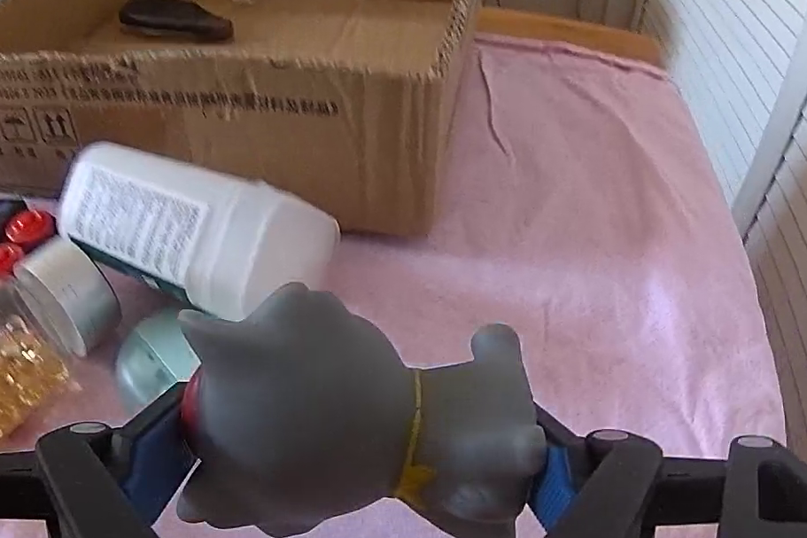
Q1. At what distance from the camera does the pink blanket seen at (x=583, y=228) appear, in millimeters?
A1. 281 mm

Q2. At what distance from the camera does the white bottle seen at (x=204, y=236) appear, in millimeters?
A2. 196 mm

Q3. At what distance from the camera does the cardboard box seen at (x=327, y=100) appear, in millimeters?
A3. 230 mm

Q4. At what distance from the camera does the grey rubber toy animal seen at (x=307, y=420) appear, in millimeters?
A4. 109 mm

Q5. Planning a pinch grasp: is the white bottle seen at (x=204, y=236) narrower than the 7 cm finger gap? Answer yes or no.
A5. Yes

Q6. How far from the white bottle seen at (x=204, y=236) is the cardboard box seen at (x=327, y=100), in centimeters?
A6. 6.9 cm

